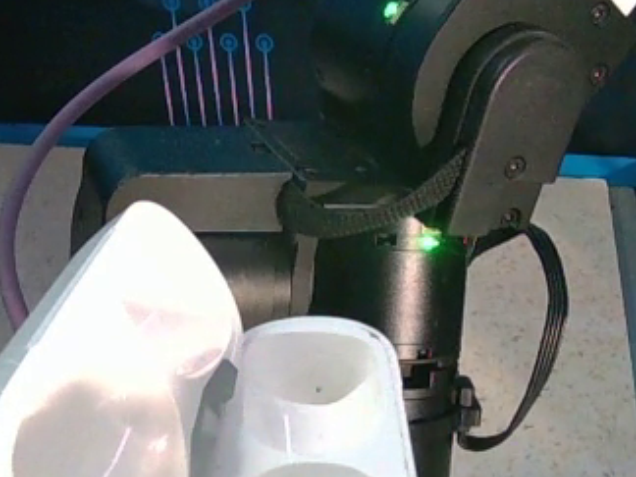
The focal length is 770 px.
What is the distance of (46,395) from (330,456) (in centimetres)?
2.6

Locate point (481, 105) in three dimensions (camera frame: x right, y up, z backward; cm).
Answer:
(4.0, 3.2, -18.8)

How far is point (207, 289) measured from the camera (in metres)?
0.090

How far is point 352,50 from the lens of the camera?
0.222 m

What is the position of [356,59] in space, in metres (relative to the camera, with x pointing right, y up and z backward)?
(0.011, 0.051, -0.220)

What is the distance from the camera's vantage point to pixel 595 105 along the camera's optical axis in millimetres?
687

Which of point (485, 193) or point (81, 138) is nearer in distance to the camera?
point (485, 193)

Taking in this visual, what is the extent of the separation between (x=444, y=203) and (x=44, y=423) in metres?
0.156

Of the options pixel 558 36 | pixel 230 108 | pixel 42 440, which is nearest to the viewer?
pixel 42 440

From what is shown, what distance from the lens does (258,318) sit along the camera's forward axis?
20.5 centimetres

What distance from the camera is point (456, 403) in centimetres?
24.9

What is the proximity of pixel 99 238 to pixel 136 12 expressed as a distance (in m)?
0.729

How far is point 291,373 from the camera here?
0.291 feet

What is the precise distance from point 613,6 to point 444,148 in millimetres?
60

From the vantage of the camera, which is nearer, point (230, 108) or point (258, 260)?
point (258, 260)

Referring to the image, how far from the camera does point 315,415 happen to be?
3.00 inches

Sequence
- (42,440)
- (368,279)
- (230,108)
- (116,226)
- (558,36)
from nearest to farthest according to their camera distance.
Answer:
(42,440) < (116,226) < (558,36) < (368,279) < (230,108)

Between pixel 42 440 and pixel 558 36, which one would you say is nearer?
pixel 42 440

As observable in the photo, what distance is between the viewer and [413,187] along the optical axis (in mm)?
209

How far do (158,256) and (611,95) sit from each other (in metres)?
0.668

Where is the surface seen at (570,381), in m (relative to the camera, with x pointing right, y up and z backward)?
(0.146, -0.083, -0.445)

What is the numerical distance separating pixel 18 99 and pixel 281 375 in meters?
0.843

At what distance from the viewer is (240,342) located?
9.2 centimetres
